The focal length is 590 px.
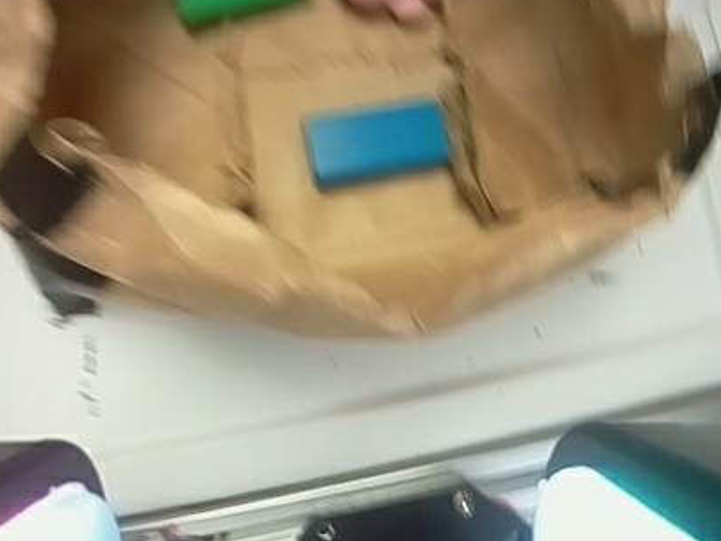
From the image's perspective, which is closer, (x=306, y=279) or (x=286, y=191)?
(x=306, y=279)

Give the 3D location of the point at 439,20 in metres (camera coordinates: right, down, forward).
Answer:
(0.039, -0.121, 0.288)

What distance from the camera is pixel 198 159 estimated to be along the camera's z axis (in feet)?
0.877

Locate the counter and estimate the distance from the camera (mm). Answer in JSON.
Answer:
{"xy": [352, 404], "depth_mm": 267}

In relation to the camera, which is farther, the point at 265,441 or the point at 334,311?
the point at 265,441

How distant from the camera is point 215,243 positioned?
0.486 feet

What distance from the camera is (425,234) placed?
275 millimetres

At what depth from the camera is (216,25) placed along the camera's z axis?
27.5cm

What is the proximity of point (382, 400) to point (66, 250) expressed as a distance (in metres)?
0.157

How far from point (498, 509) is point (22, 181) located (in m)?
0.225

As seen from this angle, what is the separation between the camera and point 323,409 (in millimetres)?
265

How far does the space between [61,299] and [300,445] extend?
5.06 inches

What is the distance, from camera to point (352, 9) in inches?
11.19

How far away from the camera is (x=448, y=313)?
5.84 inches

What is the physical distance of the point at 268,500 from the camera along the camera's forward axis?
0.848 feet

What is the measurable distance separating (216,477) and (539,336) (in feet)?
0.527

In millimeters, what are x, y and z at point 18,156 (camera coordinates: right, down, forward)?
(-91, -31, 148)
